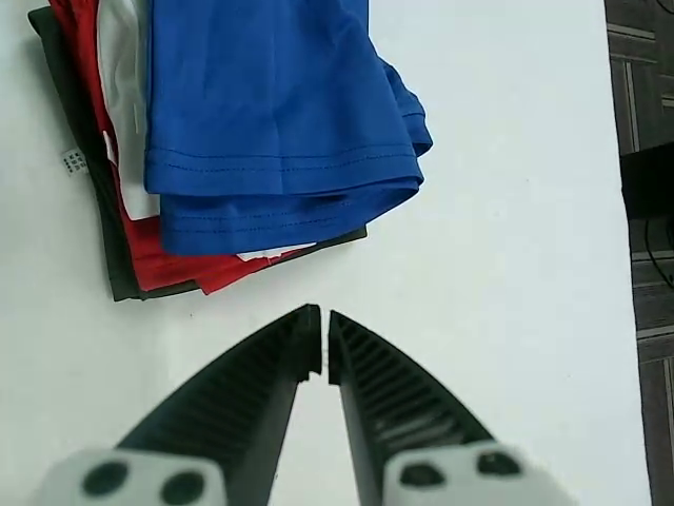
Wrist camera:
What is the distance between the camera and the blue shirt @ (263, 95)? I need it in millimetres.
The camera is 233 mm from the blue shirt @ (263, 95).
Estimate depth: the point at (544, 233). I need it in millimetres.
The point at (544, 233) sits about 368 mm away.
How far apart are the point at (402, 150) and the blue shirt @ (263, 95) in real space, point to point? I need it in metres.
About 0.07 m.
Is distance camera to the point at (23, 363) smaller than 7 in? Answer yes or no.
No.
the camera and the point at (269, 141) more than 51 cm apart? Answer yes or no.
No.
